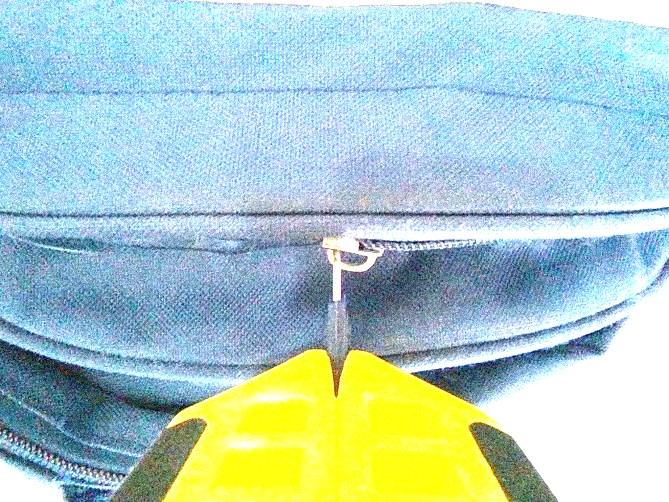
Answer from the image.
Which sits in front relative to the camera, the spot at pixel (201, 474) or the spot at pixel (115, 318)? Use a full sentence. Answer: From the camera's viewpoint, the closer of the spot at pixel (201, 474) and the spot at pixel (115, 318) is the spot at pixel (201, 474).
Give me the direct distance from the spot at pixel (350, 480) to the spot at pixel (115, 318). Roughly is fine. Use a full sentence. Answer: Between the spot at pixel (350, 480) and the spot at pixel (115, 318), the distance is 10cm.
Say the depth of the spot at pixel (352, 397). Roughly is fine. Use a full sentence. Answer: The z-distance from the camera to the spot at pixel (352, 397) is 7cm.
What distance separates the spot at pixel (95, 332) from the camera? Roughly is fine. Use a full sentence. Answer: The camera is separated from the spot at pixel (95, 332) by 13cm.
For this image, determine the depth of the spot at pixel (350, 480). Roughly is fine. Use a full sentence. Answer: The range from the camera to the spot at pixel (350, 480) is 5cm.
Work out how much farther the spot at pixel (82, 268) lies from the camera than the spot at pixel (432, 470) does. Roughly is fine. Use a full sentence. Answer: The distance from the camera to the spot at pixel (82, 268) exceeds that to the spot at pixel (432, 470) by 7cm.
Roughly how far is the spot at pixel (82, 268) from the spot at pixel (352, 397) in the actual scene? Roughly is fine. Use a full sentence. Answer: Taking depth into account, the spot at pixel (82, 268) and the spot at pixel (352, 397) are 10cm apart.
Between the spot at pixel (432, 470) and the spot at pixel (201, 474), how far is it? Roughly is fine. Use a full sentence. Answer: distance from the spot at pixel (201, 474) to the spot at pixel (432, 470) is roughly 3cm
